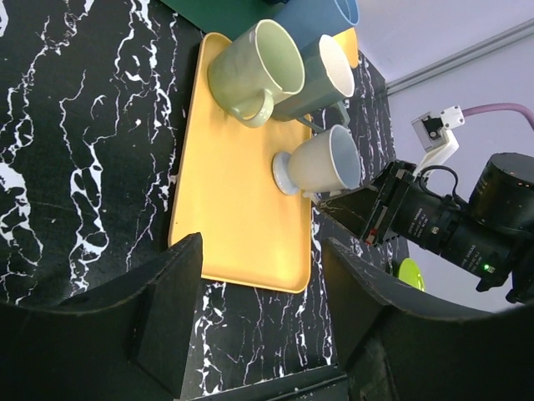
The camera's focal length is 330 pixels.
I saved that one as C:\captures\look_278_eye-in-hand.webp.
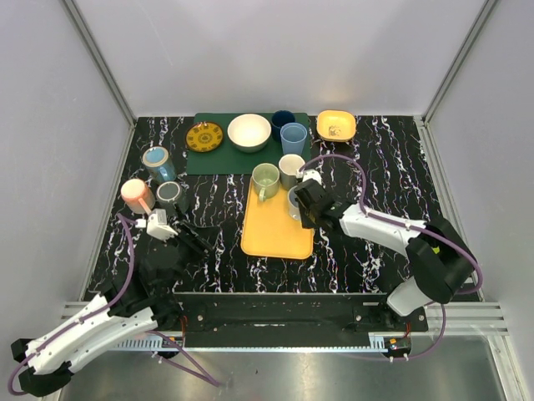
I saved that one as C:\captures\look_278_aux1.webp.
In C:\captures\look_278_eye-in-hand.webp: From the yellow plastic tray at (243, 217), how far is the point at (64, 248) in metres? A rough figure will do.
Around 0.19 m.
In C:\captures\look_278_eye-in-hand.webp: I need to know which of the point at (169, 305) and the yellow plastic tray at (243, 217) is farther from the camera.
The yellow plastic tray at (243, 217).
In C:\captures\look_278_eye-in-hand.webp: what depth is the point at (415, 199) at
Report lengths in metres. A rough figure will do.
Around 0.34 m.
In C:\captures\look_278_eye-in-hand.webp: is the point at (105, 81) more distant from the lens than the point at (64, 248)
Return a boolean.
True
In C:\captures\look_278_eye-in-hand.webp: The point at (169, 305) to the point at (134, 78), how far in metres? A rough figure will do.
Around 0.29 m.
